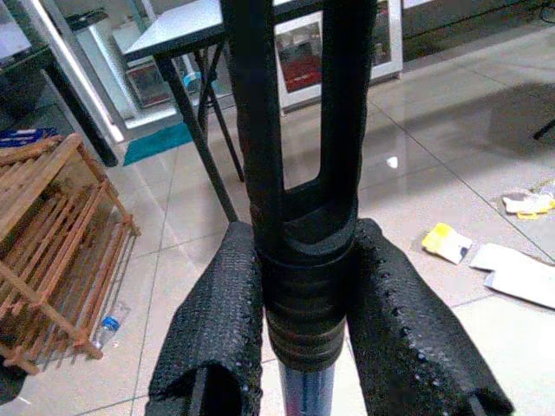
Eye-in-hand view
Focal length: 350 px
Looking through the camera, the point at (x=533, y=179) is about 102.2 cm away.
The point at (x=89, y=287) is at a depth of 115.7 cm.
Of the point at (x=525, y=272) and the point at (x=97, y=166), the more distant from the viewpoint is the point at (x=97, y=166).
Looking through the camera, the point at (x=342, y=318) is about 9.1 cm away.
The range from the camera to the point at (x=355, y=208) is 7.7 cm.
